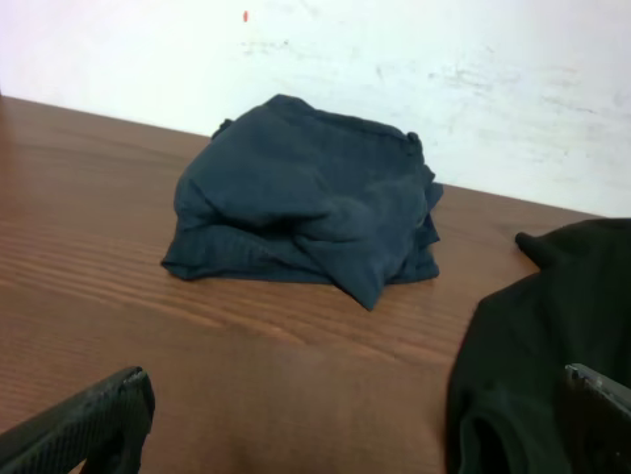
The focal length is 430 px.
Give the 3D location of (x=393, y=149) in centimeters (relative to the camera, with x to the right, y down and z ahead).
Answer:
(8.8, -9.7, 47.0)

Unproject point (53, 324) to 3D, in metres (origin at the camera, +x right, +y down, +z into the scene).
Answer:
(-0.178, 0.060, 0.307)

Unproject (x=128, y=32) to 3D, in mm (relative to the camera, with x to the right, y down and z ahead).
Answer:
(-238, -262, 567)

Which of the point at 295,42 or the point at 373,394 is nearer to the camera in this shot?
the point at 373,394

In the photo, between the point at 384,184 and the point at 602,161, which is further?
the point at 602,161

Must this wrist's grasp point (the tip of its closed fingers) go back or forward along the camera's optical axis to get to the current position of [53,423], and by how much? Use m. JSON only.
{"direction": "back", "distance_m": 0.024}

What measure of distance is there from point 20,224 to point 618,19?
25.84 inches

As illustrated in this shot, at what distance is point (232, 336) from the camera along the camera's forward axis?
1.042ft

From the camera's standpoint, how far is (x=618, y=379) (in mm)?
314

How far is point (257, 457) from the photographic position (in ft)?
0.799

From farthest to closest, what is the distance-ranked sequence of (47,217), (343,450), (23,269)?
(47,217)
(23,269)
(343,450)

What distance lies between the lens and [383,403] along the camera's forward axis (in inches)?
11.11

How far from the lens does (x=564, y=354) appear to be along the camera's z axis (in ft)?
1.083

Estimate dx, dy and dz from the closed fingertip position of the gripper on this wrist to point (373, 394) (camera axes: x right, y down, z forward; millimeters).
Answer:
(32, 73, 193)

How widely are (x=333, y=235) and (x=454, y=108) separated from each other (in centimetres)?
30.7

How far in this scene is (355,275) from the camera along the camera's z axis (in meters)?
0.354

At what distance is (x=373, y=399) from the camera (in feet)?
0.930

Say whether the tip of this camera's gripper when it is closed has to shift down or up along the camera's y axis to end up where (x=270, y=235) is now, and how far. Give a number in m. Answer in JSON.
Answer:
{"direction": "up", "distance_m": 0.035}

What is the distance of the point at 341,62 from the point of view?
1.772 feet

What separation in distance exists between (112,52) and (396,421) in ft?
1.886

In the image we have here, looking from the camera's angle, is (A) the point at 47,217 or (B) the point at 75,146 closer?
(A) the point at 47,217

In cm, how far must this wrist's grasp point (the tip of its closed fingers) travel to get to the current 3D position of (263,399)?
19.8

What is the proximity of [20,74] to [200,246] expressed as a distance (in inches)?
18.36

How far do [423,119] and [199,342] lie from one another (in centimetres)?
40.9

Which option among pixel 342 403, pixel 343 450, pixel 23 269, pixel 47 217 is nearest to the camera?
pixel 343 450

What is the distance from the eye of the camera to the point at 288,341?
31.9cm

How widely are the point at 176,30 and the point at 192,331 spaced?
1.361 ft
